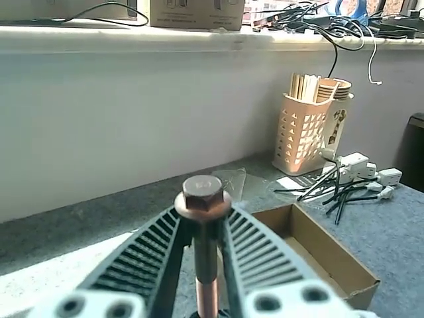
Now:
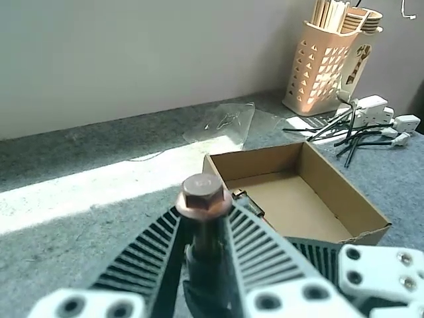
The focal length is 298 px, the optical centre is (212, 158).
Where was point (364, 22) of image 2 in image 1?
[335, 92]
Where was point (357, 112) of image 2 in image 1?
[341, 169]
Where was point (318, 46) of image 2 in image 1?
[298, 114]
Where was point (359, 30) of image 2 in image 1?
[332, 99]
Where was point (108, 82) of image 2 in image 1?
[111, 159]
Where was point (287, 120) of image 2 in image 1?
[278, 181]
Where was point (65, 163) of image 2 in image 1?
[70, 240]
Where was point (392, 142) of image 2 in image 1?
[378, 196]
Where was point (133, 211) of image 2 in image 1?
hidden
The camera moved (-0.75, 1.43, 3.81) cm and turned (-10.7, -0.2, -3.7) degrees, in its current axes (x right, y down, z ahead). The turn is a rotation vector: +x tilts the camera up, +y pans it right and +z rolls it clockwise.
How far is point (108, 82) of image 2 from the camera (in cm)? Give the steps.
Match in image 1: (111, 159)
Lens distortion: small
Without the rotation = (111, 159) rotated by (10.7, 0.2, 3.7) degrees = (112, 96)
Parallax in y = 96 − 82 = 14 px
Pixels from centre = 96 − 158 = -62 px
Depth = (focal length × move down − pixels from centre × move ahead) / parallax = (298 × 1.43 − (-62) × 3.81) / 14 = (426.14 − (-236.22)) / 14 = 662.36 / 14 = 47.3 cm
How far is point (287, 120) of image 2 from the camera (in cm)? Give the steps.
Match in image 1: (278, 181)
Lens distortion: small
Without the rotation = (278, 181) rotated by (10.7, 0.2, 3.7) degrees = (279, 129)
Parallax in y = 129 − 120 = 9 px, too small to triangulate
Estimated depth ≈ 58.2 cm
